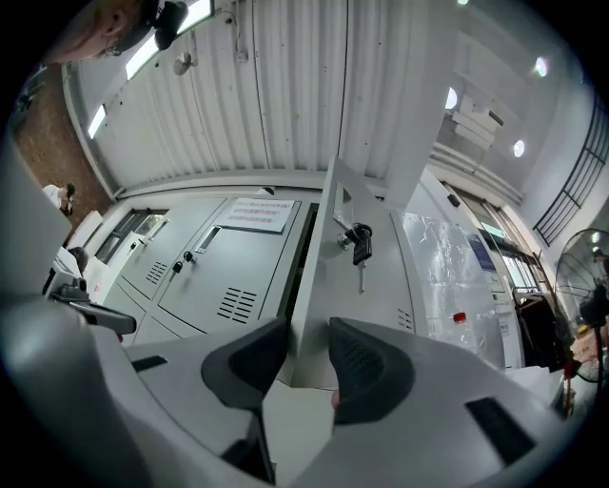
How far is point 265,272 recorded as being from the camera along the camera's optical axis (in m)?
0.299

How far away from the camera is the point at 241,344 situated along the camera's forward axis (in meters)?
0.063

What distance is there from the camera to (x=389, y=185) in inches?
46.22

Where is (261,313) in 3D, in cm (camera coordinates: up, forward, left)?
(-12.1, 24.4, 8.7)

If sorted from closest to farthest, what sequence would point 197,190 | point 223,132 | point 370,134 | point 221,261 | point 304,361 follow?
point 304,361
point 221,261
point 370,134
point 223,132
point 197,190

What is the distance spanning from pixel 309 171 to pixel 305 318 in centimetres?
155.4

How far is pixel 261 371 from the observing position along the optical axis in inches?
2.76

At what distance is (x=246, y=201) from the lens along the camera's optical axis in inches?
18.48

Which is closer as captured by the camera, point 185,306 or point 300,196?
point 185,306

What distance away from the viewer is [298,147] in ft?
4.120

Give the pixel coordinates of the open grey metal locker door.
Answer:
(369, 291)

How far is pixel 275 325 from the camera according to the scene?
3.69 inches

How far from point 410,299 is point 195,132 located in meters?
2.289

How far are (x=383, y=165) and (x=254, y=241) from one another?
1460 mm

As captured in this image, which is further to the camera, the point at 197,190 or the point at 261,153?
the point at 197,190

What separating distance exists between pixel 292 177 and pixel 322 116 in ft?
2.047

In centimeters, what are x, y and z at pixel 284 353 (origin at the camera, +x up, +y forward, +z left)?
(-8.1, 9.5, 1.9)

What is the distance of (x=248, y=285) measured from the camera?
0.279m
